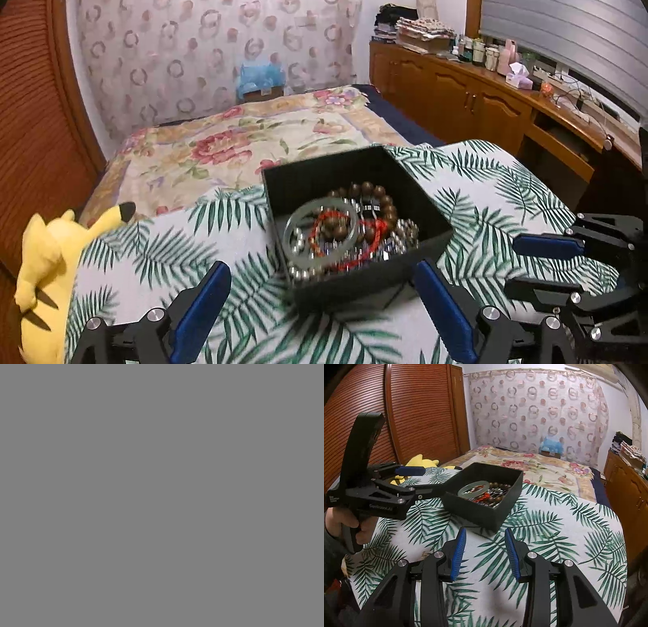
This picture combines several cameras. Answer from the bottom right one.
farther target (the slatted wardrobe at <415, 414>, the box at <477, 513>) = slatted wardrobe
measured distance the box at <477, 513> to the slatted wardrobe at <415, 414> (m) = 1.073
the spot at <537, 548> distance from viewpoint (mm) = 171
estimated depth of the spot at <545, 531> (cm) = 19.2
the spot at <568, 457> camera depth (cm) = 155.1
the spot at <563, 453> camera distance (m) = 1.569
